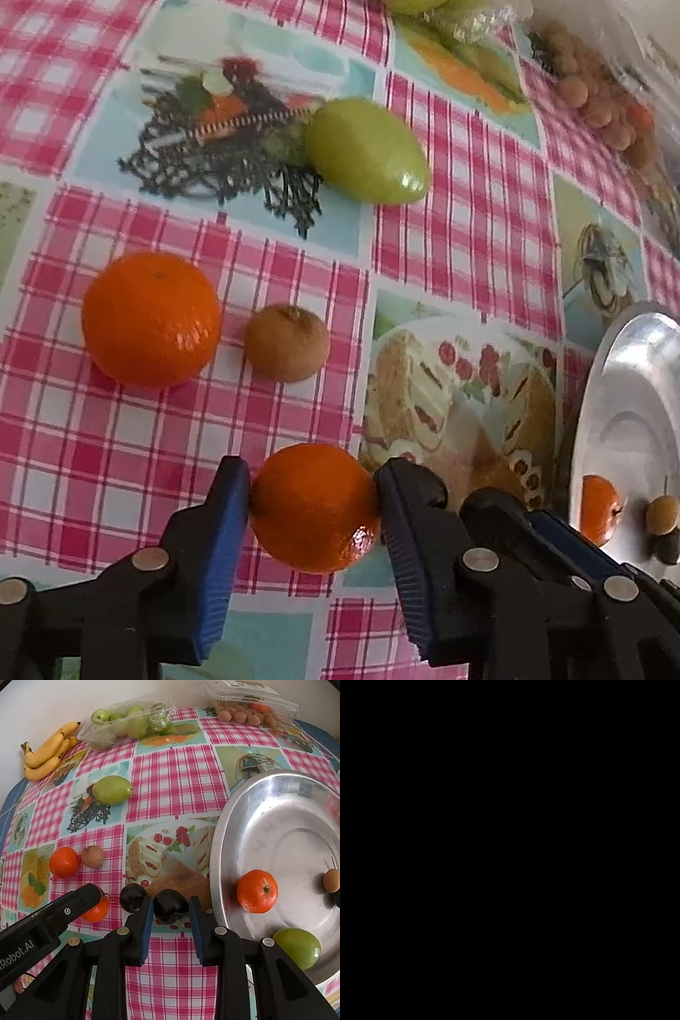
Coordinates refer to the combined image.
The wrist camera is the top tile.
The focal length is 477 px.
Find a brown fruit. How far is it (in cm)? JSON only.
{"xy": [287, 343], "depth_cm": 14.4}
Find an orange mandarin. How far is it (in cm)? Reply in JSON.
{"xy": [313, 514], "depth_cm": 11.3}
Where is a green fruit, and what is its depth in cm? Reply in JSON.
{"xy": [368, 152], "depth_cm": 16.4}
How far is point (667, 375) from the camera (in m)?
0.267
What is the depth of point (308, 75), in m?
0.202
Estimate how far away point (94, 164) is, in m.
0.153
